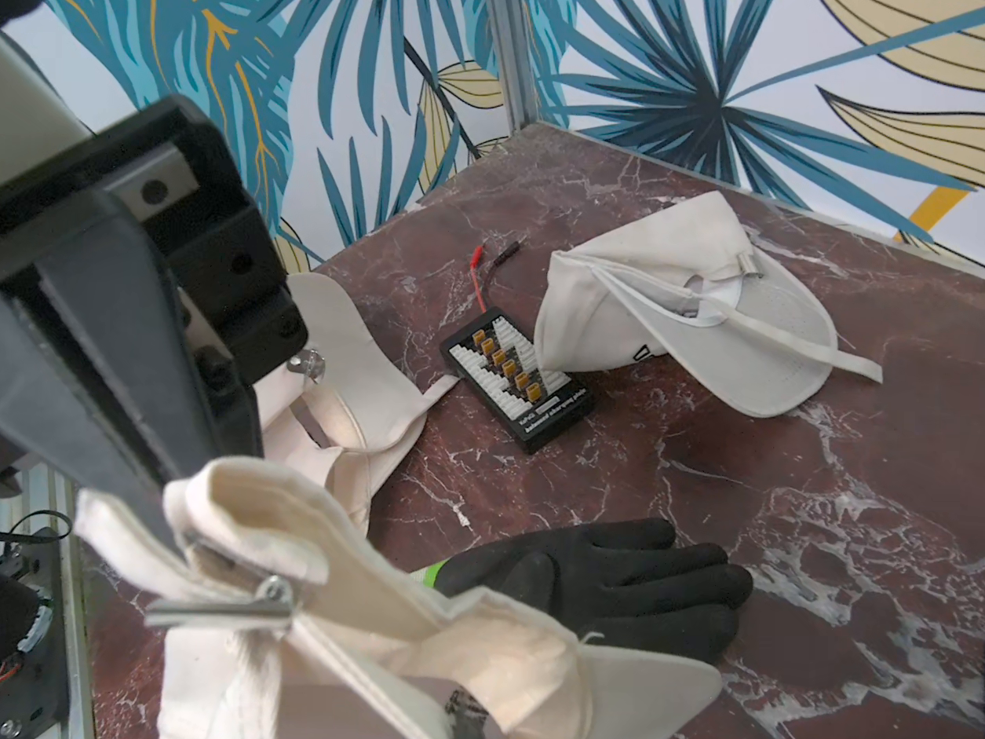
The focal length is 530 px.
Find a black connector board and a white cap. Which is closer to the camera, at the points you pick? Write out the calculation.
Black connector board: pixel (533, 400), depth ≈ 42.5 cm
White cap: pixel (748, 331), depth ≈ 38.5 cm
Comparison: 38.5 < 42.5
Answer: white cap
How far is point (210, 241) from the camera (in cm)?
13.9
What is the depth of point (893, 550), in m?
0.303
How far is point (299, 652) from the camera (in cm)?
9.7
